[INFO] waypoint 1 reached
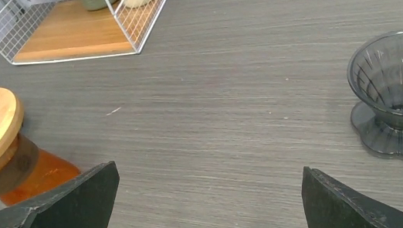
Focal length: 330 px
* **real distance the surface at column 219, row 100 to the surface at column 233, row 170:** 0.11 m
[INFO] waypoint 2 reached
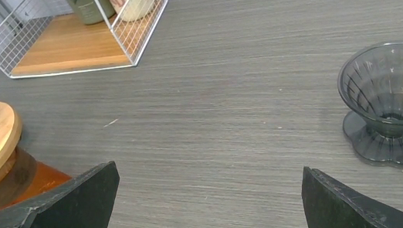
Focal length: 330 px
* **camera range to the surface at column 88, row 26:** 0.72 m
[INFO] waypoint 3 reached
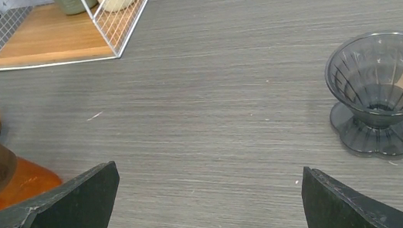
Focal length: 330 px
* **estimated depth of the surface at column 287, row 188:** 0.34 m
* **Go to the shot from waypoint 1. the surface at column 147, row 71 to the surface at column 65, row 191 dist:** 0.45 m
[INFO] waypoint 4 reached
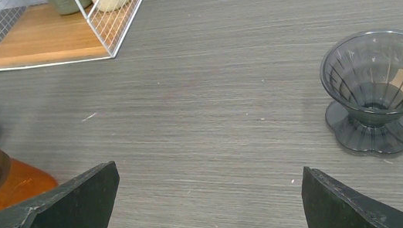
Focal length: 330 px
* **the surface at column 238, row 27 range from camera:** 0.53 m
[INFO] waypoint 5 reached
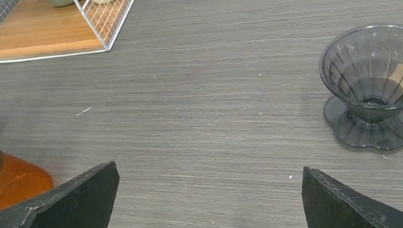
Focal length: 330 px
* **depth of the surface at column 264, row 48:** 0.47 m
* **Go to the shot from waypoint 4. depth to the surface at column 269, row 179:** 0.35 m
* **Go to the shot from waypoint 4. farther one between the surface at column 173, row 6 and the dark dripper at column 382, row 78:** The surface at column 173, row 6
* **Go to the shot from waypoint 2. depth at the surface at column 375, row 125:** 0.30 m
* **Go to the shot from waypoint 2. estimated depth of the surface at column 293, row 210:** 0.33 m
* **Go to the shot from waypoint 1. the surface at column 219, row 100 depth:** 0.45 m
